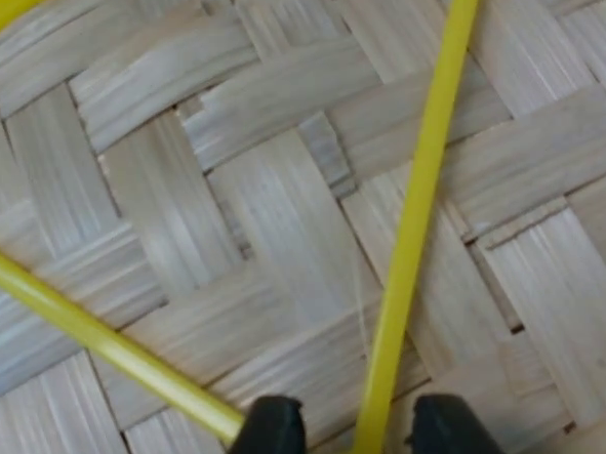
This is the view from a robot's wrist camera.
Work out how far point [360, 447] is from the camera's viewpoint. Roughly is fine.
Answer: 11 centimetres
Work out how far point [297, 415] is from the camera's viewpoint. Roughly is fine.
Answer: 11 centimetres
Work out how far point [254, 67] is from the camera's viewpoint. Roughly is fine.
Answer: 14 centimetres
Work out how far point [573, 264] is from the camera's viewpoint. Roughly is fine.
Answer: 13 centimetres
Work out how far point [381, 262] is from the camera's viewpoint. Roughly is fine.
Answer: 13 centimetres
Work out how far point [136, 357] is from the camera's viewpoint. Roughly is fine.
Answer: 13 centimetres
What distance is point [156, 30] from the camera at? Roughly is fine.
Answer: 14 centimetres
